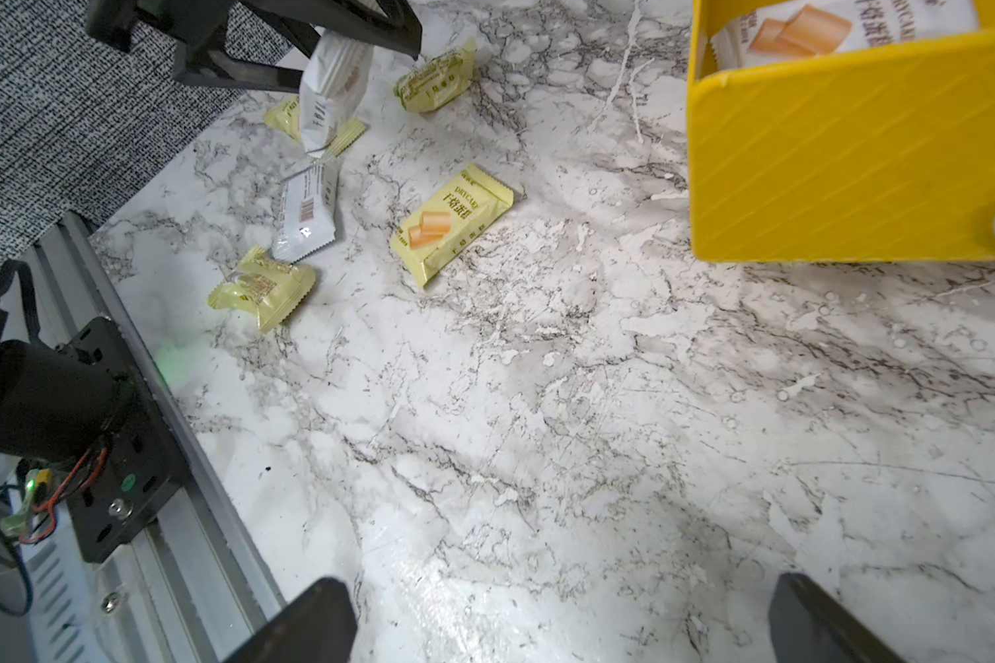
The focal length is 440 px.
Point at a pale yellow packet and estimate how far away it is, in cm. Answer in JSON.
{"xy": [450, 220], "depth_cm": 30.3}
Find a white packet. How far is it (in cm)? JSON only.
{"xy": [908, 6], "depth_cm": 15.8}
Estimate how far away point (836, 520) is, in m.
0.185
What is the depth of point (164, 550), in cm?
26.9
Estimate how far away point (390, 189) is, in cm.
36.2
